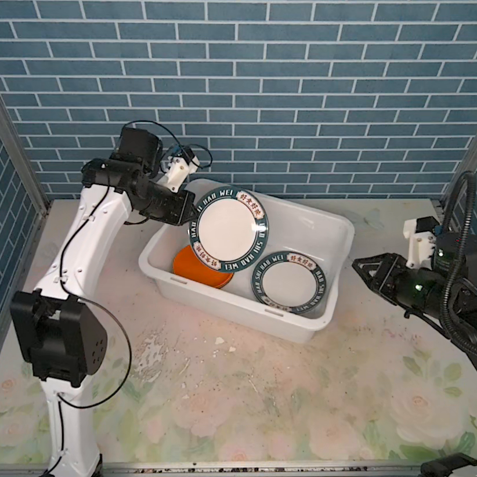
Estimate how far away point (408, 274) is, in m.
0.644
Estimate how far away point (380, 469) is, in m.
0.818
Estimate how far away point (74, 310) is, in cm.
50.8
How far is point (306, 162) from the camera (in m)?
1.165
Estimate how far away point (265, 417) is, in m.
0.858
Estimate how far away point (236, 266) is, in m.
0.905
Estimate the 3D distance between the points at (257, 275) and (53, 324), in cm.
57.2
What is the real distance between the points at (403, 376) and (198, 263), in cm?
50.3
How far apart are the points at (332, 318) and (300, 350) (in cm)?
15.1
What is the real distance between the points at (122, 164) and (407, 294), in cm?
46.5
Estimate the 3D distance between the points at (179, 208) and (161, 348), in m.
0.351
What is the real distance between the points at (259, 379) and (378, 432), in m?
0.252
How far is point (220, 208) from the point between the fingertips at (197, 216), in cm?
5.1
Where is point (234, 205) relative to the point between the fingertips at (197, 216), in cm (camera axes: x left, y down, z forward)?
-7.6, -2.5, 3.5
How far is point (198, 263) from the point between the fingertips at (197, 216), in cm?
9.6
